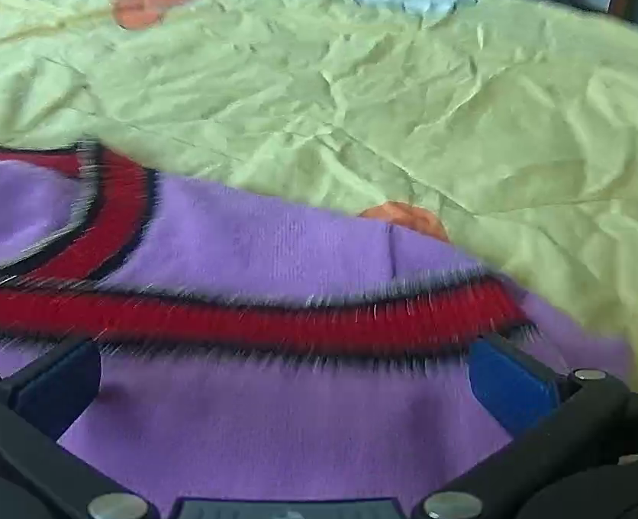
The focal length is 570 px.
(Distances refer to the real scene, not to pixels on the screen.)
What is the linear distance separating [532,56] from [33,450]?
1.143ft

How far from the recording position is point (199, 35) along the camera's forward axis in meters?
0.326

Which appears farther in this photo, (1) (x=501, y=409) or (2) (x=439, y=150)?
(2) (x=439, y=150)

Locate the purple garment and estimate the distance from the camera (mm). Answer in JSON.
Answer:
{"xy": [278, 428], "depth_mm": 141}

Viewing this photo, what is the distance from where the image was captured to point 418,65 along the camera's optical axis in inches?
12.19

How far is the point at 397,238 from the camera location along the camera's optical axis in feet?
0.652

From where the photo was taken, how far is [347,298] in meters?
0.178

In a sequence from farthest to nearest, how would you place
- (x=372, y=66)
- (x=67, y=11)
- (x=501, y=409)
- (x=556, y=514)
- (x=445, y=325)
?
1. (x=67, y=11)
2. (x=372, y=66)
3. (x=445, y=325)
4. (x=501, y=409)
5. (x=556, y=514)

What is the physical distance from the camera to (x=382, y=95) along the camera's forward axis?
0.284 metres

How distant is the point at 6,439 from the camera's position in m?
0.068

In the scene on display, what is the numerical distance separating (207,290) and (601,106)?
244 millimetres

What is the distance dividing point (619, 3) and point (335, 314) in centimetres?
220.9

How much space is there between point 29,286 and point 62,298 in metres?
0.014

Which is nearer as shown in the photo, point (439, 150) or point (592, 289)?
point (592, 289)

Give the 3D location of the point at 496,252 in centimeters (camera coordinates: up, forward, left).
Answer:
(0.2, 20.7, -6.7)

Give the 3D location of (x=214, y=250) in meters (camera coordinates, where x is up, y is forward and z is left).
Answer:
(0.003, 0.195, 0.036)

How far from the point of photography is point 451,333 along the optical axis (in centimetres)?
16.1

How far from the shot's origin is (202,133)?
254mm
